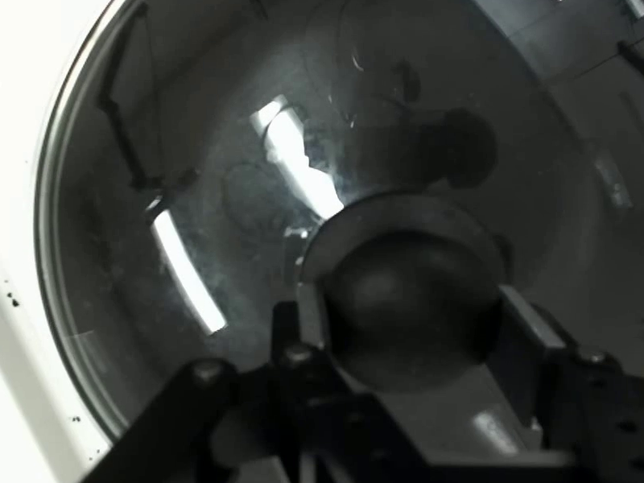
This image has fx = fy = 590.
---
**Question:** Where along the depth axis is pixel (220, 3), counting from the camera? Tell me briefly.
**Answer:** The depth of pixel (220, 3) is 22.5 cm.

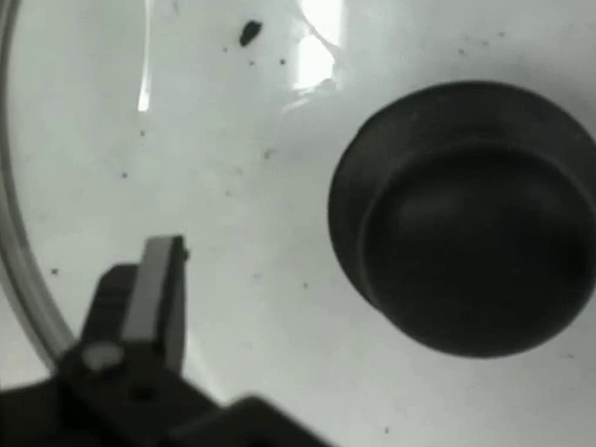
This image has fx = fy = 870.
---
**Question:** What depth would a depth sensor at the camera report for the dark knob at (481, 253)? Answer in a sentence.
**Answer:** The distance between the camera and the dark knob at (481, 253) comes out to 18.6 cm.

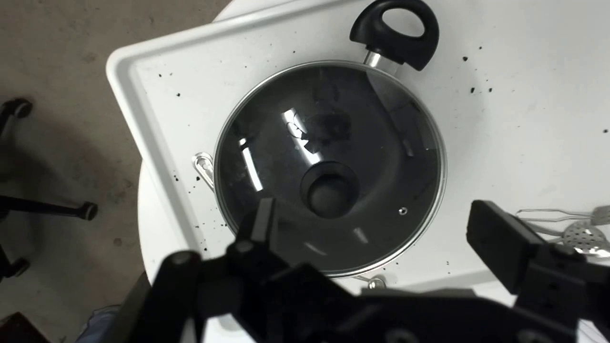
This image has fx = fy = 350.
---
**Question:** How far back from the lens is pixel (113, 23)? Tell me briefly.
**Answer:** Looking through the camera, pixel (113, 23) is about 118.1 cm away.

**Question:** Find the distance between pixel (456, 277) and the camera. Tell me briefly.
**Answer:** Pixel (456, 277) sits 55.7 cm from the camera.

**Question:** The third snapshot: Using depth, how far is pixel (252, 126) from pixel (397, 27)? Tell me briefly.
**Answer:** Going straight from pixel (252, 126) to pixel (397, 27) covers 21.8 cm.

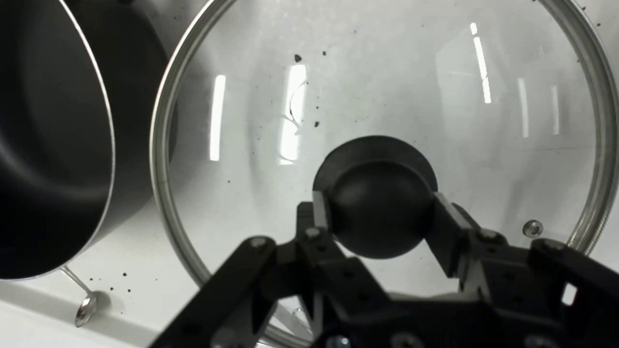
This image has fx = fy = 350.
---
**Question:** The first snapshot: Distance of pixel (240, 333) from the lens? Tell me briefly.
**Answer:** The camera is separated from pixel (240, 333) by 24.4 cm.

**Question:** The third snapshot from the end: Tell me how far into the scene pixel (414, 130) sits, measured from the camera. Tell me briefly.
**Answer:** Pixel (414, 130) is at a depth of 20.5 cm.

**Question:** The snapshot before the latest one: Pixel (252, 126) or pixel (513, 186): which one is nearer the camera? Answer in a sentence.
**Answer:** Of pixel (252, 126) and pixel (513, 186), nearest the camera position is pixel (252, 126).

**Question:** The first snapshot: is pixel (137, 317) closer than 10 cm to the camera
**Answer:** No.

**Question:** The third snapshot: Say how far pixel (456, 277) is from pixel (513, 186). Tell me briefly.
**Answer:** The straight-line distance between pixel (456, 277) and pixel (513, 186) is 16.7 cm.

